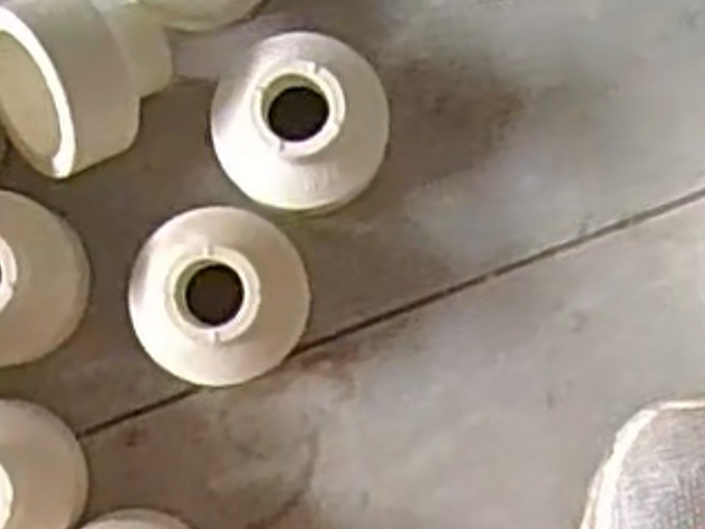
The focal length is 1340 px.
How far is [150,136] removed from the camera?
524mm

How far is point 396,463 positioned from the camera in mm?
507

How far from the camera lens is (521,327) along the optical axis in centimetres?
50.8

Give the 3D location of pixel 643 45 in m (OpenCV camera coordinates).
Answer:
(0.111, -0.084, 0.520)

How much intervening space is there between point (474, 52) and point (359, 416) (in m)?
0.146

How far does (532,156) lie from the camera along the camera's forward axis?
20.29 inches

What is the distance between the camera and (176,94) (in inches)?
20.67

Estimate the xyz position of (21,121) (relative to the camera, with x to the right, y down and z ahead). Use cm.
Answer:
(-12.2, -5.3, 49.2)

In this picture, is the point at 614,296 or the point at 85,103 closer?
the point at 85,103

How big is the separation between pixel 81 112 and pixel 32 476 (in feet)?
0.423

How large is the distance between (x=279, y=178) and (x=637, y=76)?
0.147m

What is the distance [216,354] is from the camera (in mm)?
468

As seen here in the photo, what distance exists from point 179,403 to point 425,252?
0.360ft

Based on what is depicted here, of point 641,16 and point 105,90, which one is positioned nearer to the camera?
point 105,90

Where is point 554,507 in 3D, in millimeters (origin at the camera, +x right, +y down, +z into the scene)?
(75, 90, 502)

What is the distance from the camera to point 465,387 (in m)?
0.506

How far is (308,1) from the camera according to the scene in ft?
1.681

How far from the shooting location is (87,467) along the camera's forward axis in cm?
50.1

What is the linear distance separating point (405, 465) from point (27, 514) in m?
0.140

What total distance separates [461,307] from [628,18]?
0.128 metres
